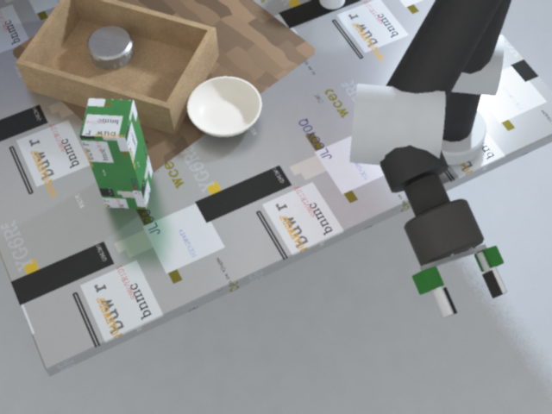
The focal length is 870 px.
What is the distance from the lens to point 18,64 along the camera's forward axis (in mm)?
1566

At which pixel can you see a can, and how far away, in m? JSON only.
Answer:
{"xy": [110, 47], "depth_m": 1.628}

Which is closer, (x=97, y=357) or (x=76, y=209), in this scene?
(x=76, y=209)

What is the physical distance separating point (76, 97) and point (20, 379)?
0.735 m

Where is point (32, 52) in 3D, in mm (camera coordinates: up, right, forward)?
(279, -439, 1587)

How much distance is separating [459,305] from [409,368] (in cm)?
20.3

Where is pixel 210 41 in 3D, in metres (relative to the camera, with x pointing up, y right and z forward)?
(0.302, -0.119, 1.597)

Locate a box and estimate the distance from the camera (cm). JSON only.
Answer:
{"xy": [117, 153], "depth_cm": 134.6}

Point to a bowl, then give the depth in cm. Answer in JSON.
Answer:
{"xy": [224, 106], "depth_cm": 159.0}

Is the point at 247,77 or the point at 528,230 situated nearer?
the point at 247,77

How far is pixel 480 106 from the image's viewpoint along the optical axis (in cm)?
158.0

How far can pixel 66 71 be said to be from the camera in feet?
5.403

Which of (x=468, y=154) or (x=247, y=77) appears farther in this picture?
(x=247, y=77)

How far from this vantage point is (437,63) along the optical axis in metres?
1.022

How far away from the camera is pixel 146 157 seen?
1.458m

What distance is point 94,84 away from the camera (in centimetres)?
153.3

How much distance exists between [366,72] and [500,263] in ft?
2.252

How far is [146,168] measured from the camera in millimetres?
1462

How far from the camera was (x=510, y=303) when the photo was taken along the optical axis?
2038mm

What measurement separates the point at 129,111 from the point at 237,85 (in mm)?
308
